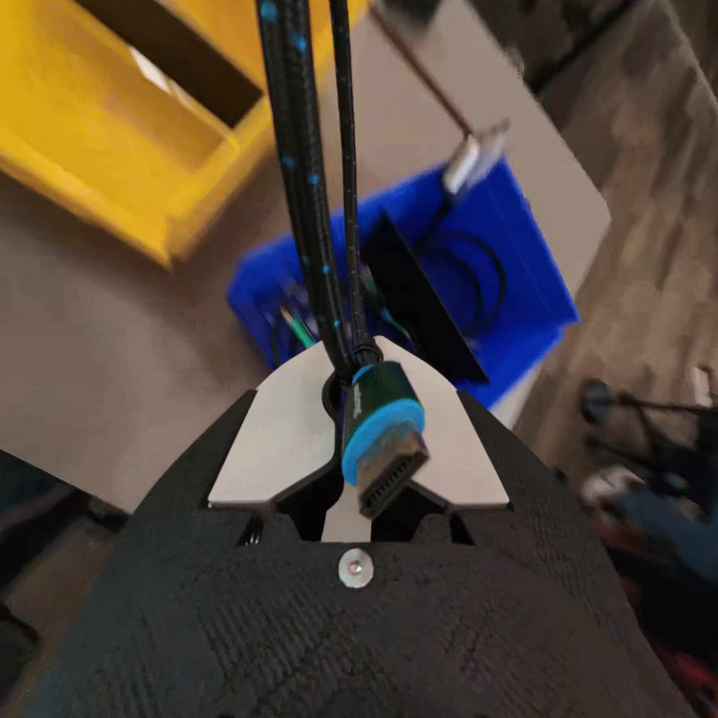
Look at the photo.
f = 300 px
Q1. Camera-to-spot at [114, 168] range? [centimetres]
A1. 25.6 cm

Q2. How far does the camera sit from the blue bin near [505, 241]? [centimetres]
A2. 33.8 cm

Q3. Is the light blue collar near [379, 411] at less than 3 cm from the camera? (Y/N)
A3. N

